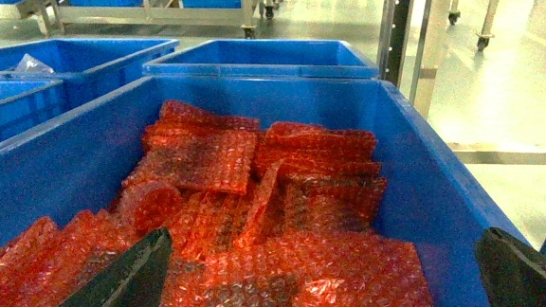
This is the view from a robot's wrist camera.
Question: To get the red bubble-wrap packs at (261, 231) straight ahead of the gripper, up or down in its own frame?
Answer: Down

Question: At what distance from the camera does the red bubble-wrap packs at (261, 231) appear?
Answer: 33 cm

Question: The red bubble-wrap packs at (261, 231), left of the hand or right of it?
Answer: Left

